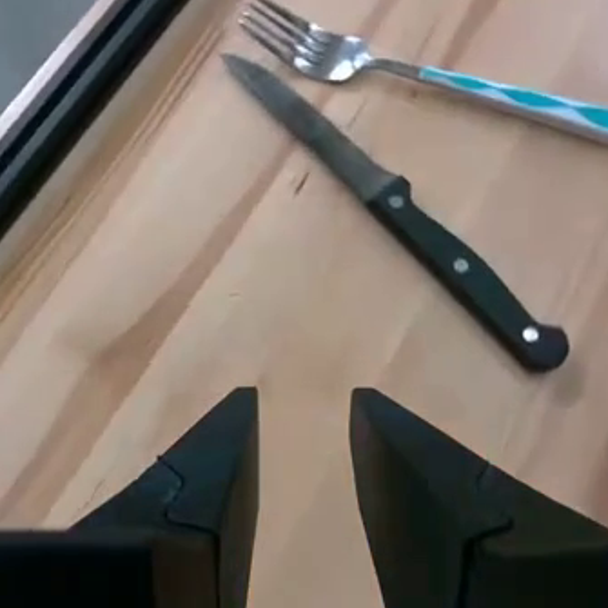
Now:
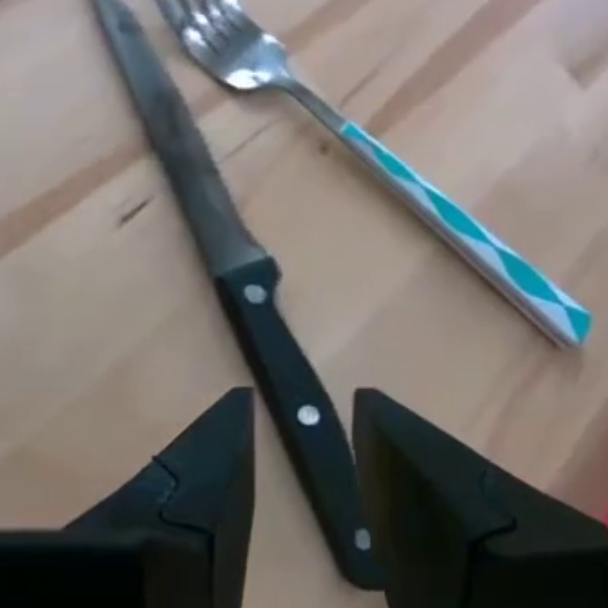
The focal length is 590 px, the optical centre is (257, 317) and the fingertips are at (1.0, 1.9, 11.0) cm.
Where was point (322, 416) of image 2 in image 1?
[470, 265]
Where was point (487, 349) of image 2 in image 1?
[594, 184]
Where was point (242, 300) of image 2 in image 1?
[388, 208]
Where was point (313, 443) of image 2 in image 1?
[470, 283]
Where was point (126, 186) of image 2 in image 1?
[292, 167]
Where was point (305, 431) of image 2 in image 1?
[461, 276]
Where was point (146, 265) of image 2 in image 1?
[320, 210]
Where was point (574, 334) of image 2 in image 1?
out of view
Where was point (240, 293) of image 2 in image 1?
[386, 204]
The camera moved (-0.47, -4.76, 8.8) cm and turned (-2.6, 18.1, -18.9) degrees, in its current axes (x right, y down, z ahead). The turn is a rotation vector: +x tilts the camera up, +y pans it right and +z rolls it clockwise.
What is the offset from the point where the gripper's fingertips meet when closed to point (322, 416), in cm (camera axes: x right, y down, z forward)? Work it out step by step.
Same point in image 1: (470, 265)
Lens distortion: small
Without the rotation = (470, 265) rotated by (2.6, -18.1, 18.9) degrees = (288, 280)
Disparity in y = 280 - 416 = -136 px
Pixels from centre = 280 - 317 = -37 px
Depth = (focal length * move down - pixels from centre * move ahead) / disparity = (590 * (-4.76) - (-37) * 8.8) / (-136) = (-2808.4 - (-325.6)) / (-136) = -2482.8 / (-136) = 18.3 cm
Right of the camera = (x - centre x) * depth / focal length = (322 - 257) * 18.3 / 590 = 2.0 cm
Down from the camera = (y - centre y) * depth / focal length = (416 - 317) * 18.3 / 590 = 3.1 cm
From the fingertips = (right, down, depth) - fingertips = (2.0, 3.1, 18.3) - (1.0, 1.9, 11.0) = (1.0, 1.2, 7.3) cm
Between the fingers? no
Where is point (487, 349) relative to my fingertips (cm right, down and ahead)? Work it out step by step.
Same point in image 1: (594, 184)
Lens distortion: small
Without the rotation = (594, 184) rotated by (2.6, -18.1, 18.9) degrees = (408, 249)
Disparity in y = 249 - 349 = -100 px
Pixels from centre = 249 - 317 = -68 px
Depth = (focal length * move down - pixels from centre * move ahead) / disparity = (590 * (-4.76) - (-68) * 8.8) / (-100) = (-2808.4 - (-598.4)) / (-100) = -2210 / (-100) = 22.1 cm
Right of the camera = (x - centre x) * depth / focal length = (487 - 257) * 22.1 / 590 = 8.6 cm
Down from the camera = (y - centre y) * depth / focal length = (349 - 317) * 22.1 / 590 = 1.2 cm
From the fingertips = (right, down, depth) - fingertips = (8.6, 1.2, 22.1) - (1.0, 1.9, 11.0) = (7.6, -0.7, 11.1) cm
Between the fingers? no
